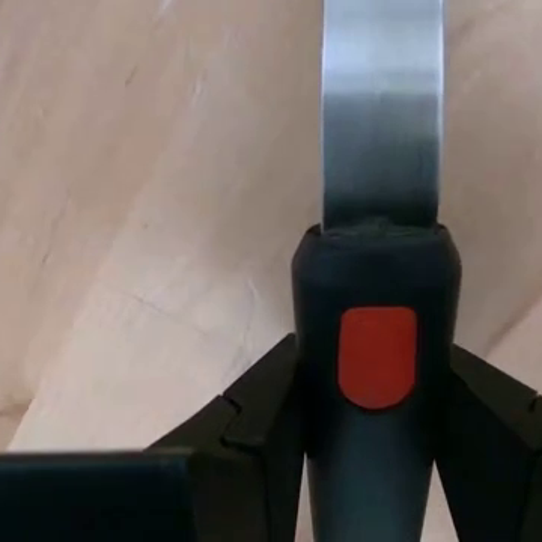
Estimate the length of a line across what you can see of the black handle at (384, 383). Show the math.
Physical span ≈ 2.4 cm
Endpoints: (301, 383), (444, 383)
Apparent span = 444 − 301 = 143 px
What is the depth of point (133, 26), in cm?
8.7
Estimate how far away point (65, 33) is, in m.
0.087
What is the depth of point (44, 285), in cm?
10.7
